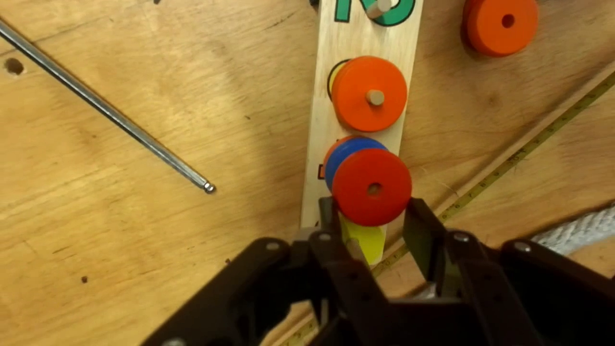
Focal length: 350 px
Q1. Which is closer to the camera if you compare the wooden table at (144, 230) and the point at (334, 62)? Reply in plain English.
A1. That would be the point at (334, 62).

Q2. From the camera, how far is the round orange block at (373, 212)? Reply in plain English.
A2. Somewhere near 162 millimeters.

Q3. Estimate the true distance between the point at (15, 63) and the round orange block at (373, 212). Reply in plain English.
A3. They're about 212 millimeters apart.

Q4. Which one is farther, camera-wise: the point at (336, 64) or the point at (259, 191)? Reply in plain English.
A4. My answer is the point at (259, 191).

Q5. Is the pegboard at (319, 110) less than 400 millimeters out from the lens?
A5. Yes

